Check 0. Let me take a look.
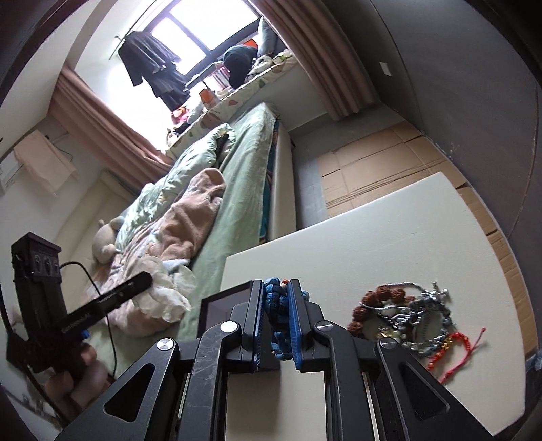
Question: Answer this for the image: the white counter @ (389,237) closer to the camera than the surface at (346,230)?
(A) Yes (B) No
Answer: (A) Yes

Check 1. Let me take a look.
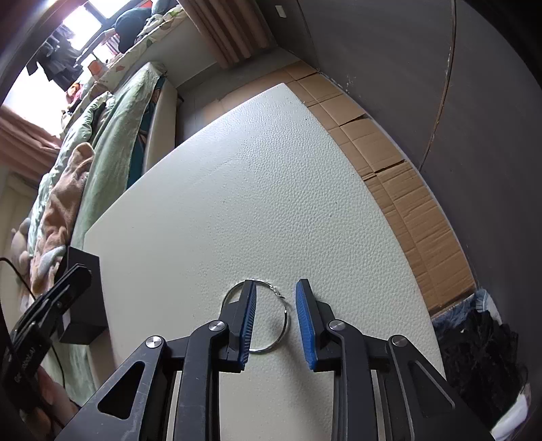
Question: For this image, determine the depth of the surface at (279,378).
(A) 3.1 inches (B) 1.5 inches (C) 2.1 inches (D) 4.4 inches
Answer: (D) 4.4 inches

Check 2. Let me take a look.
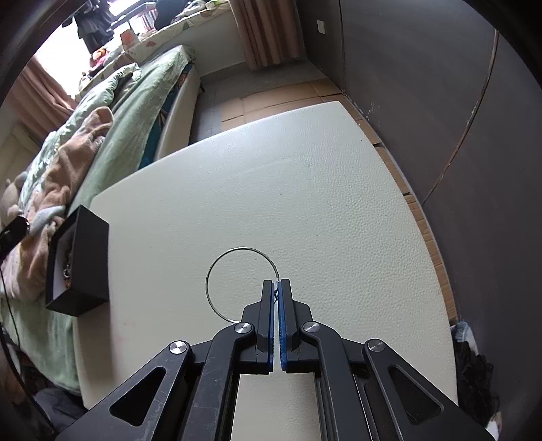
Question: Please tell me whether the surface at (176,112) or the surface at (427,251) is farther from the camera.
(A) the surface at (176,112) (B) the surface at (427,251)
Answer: (A) the surface at (176,112)

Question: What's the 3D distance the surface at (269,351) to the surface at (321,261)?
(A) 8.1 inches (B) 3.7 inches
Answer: (B) 3.7 inches

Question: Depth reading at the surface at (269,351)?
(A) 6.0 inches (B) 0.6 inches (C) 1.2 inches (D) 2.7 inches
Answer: (D) 2.7 inches

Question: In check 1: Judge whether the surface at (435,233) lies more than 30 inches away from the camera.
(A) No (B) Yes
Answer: (A) No

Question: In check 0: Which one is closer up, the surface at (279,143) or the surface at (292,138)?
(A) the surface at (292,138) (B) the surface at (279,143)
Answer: (B) the surface at (279,143)

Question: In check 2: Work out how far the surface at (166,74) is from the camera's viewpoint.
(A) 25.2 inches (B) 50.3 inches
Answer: (A) 25.2 inches

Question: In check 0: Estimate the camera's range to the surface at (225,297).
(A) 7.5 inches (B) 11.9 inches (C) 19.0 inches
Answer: (B) 11.9 inches

